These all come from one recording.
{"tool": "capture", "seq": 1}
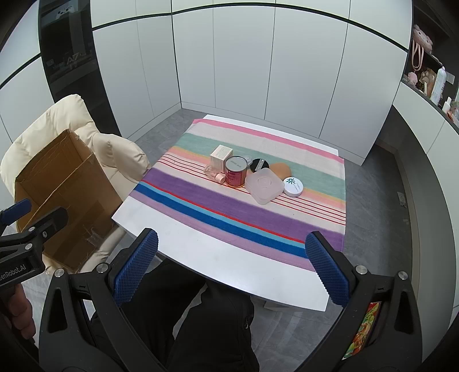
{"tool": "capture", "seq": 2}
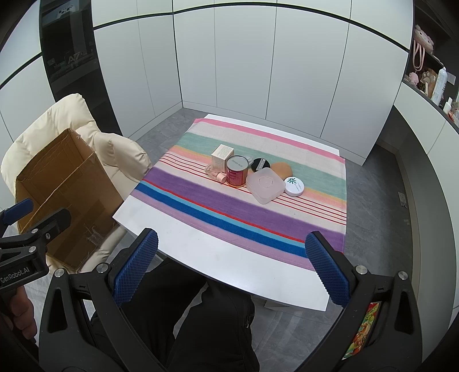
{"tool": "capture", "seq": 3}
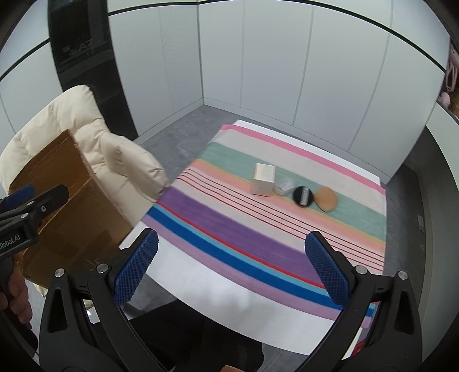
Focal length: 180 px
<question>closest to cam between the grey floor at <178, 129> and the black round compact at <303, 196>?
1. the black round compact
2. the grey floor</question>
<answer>1</answer>
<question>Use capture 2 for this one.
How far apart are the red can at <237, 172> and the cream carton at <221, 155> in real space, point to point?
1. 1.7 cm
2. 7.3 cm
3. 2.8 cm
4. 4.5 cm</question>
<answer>2</answer>
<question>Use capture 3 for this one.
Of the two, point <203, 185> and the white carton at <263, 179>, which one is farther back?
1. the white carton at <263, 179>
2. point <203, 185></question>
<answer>2</answer>
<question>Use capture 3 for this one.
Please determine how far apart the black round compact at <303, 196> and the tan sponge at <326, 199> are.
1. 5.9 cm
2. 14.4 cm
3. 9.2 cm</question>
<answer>1</answer>
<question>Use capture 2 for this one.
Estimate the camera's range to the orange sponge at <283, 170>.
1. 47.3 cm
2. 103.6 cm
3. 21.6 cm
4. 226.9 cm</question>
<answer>1</answer>
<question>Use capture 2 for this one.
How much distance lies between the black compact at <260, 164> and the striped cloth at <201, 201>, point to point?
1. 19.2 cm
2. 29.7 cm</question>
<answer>1</answer>
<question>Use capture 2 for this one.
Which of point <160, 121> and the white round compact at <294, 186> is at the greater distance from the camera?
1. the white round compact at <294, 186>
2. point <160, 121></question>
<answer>2</answer>
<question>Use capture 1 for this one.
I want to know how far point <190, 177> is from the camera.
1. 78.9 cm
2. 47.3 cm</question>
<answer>2</answer>
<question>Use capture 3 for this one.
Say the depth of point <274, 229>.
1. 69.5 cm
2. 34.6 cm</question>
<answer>2</answer>
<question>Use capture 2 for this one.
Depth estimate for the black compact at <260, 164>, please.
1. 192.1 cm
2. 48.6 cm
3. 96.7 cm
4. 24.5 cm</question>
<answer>2</answer>
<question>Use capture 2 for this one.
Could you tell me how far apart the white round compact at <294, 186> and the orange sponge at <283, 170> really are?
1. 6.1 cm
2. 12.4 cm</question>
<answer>1</answer>
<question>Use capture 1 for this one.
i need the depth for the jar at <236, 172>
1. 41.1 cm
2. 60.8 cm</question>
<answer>1</answer>
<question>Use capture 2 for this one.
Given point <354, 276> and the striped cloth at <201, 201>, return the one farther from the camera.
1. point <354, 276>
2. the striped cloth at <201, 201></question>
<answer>2</answer>
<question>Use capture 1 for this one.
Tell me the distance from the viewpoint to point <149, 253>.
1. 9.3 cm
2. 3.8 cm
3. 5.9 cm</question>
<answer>1</answer>
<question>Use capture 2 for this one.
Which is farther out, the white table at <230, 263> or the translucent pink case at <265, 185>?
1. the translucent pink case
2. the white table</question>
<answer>1</answer>
